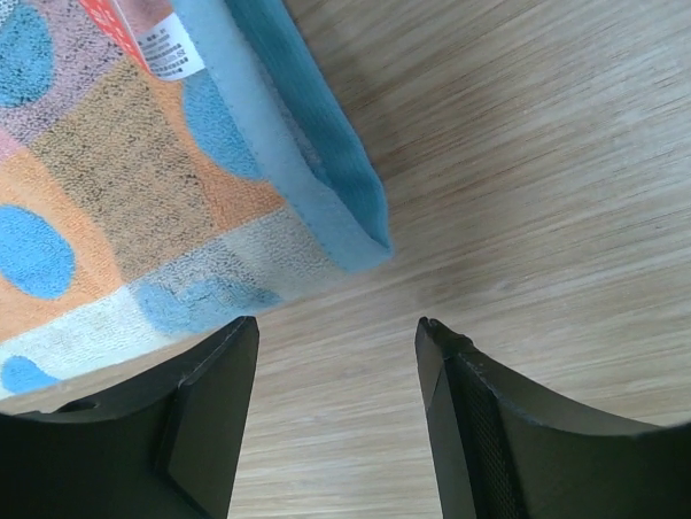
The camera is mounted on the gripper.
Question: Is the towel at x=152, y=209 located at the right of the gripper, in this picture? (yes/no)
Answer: No

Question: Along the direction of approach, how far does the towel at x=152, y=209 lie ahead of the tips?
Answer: About 48 mm

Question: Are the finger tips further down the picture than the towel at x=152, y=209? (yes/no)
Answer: Yes

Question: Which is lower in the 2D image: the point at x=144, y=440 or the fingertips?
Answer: The point at x=144, y=440

